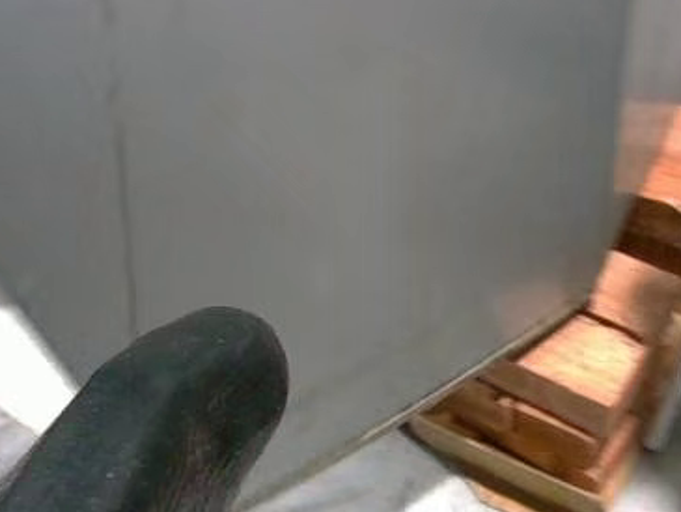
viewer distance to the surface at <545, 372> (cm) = 72.5
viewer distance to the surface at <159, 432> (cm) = 7.1
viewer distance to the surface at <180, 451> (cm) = 7.3
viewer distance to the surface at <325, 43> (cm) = 40.6
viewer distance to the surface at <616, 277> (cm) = 78.4
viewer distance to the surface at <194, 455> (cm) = 7.7
